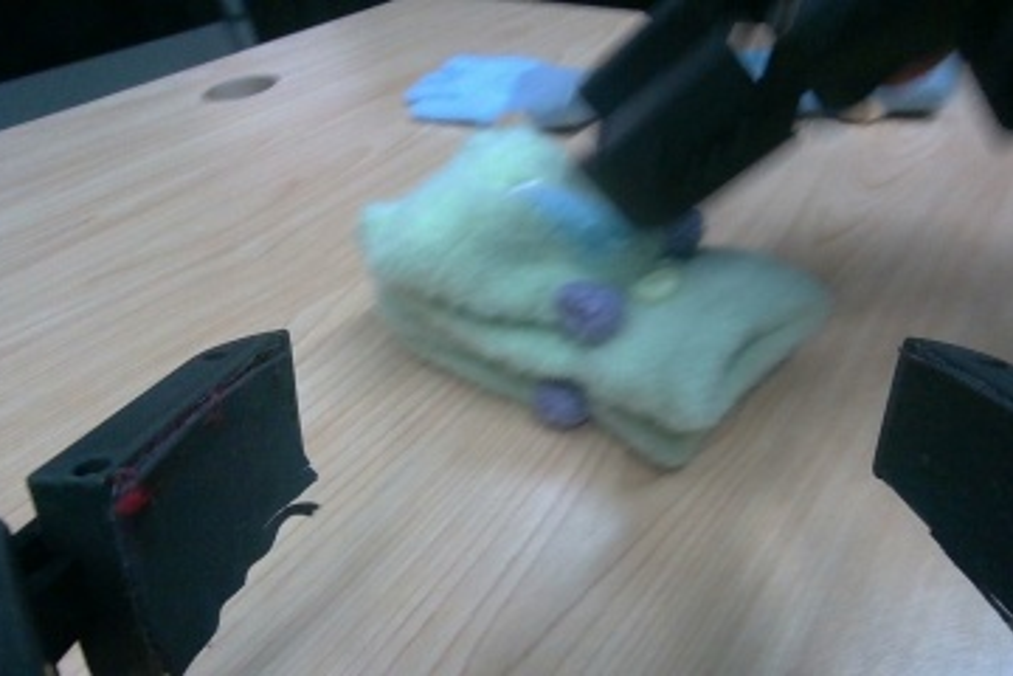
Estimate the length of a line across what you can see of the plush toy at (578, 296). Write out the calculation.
Actual size ≈ 10.2 cm
Edges: (399, 200), (749, 387)
Size in the image = √((749 - 399)² + (387 - 200)²) = 397 px
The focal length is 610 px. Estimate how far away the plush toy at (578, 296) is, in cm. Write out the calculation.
Depth = focal length × actual size / size in the image = 610 × 10.2 / 397 = 15.7 cm
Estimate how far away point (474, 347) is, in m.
0.17
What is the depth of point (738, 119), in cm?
11.2
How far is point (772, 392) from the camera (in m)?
0.17
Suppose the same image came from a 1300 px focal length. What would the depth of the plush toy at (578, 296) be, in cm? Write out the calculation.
Depth = focal length × actual size / size in the image = 1300 × 10.2 / 397 = 33.4 cm
